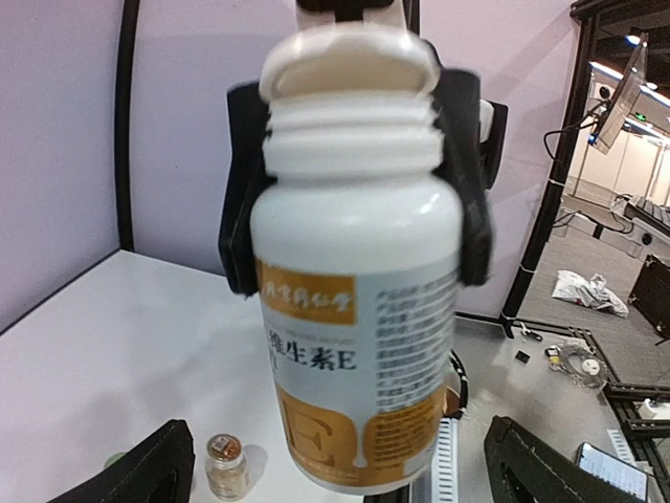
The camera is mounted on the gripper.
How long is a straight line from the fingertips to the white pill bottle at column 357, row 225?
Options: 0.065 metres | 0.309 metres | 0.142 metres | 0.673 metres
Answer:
0.065 metres
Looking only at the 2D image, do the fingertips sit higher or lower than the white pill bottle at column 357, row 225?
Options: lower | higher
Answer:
lower
